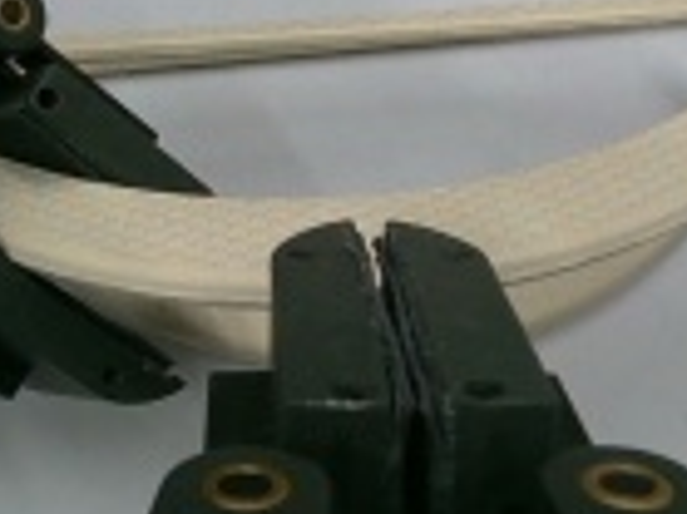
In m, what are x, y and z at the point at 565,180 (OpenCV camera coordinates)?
(0.030, -0.011, 0.151)

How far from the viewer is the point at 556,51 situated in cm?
20.1

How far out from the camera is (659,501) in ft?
0.233

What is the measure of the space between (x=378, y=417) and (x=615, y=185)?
86 mm

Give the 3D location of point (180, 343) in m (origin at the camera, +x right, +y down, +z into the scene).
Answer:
(-0.025, 0.013, 0.161)

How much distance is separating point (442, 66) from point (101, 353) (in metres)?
0.098

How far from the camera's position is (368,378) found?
0.264 ft

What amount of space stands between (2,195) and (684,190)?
0.095m

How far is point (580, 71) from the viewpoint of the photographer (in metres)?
0.199

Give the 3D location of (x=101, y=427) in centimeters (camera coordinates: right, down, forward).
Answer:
(-3.8, 2.7, 16.6)

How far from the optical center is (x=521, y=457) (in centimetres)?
7.8

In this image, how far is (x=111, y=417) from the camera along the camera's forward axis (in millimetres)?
167

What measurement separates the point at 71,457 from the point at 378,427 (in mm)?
99

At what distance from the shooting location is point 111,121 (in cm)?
14.3

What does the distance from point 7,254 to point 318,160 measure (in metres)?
0.081

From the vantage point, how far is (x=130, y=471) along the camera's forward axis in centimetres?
16.3

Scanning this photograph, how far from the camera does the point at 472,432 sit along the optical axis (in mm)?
77
